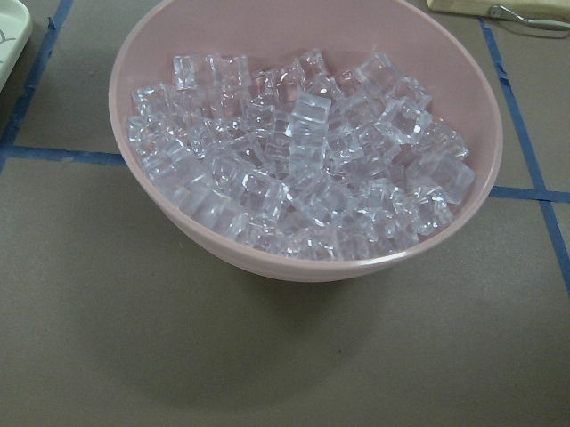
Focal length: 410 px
Q: Next, the distance between the ice at (303, 169) and the point at (438, 290).
A: 12.6 centimeters
Q: The ice at (303, 169) is how far from the camera?
A: 23.6 centimeters
Q: What's the distance from my viewpoint to the point at (424, 269)?
A: 28.3 centimeters
Q: I wonder if the point at (321, 174) is further away from the camera than the point at (438, 290). (Y/N)
A: N
Q: How far apart, point to point, are the point at (424, 269) and the point at (99, 343)?
A: 20.9 centimeters
